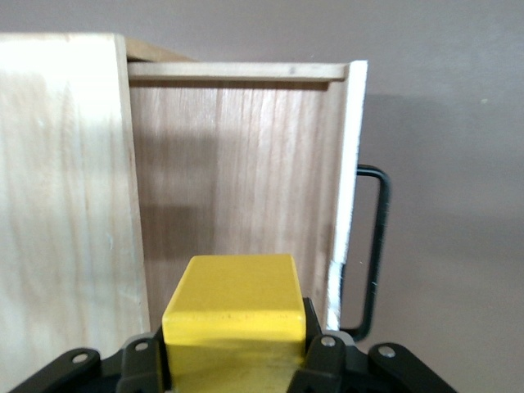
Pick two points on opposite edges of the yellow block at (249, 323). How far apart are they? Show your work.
Physical span ~ 5.2 cm
Opposite edges: (161, 323), (306, 323)
Apparent span = 306 - 161 = 145 px
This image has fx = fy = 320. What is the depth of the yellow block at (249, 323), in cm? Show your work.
Depth = focal length * physical span / apparent span = 320 * 5.2 / 145 = 11.5 cm
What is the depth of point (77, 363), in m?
0.103
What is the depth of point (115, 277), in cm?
24.5
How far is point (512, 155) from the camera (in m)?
0.364
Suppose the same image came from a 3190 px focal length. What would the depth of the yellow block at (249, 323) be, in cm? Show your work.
Depth = focal length * physical span / apparent span = 3190 * 5.2 / 145 = 114.4 cm
